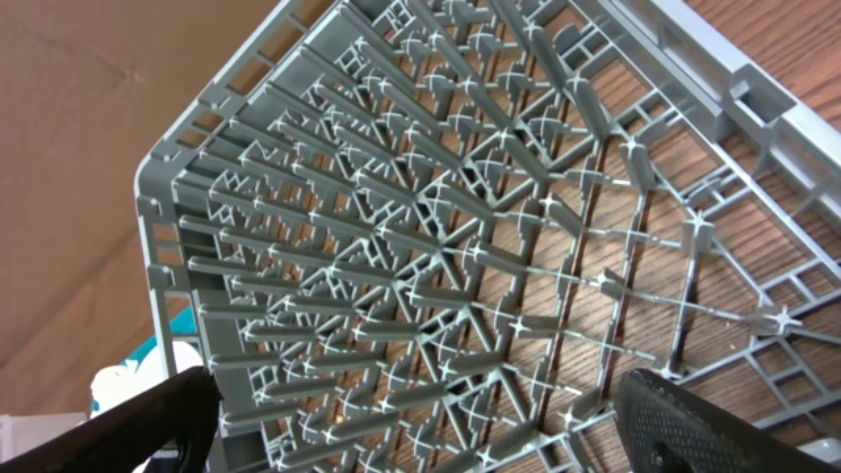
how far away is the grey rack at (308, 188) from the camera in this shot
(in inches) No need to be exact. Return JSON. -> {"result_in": 18}
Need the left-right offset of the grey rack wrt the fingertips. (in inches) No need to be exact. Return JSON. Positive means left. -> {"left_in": 5}
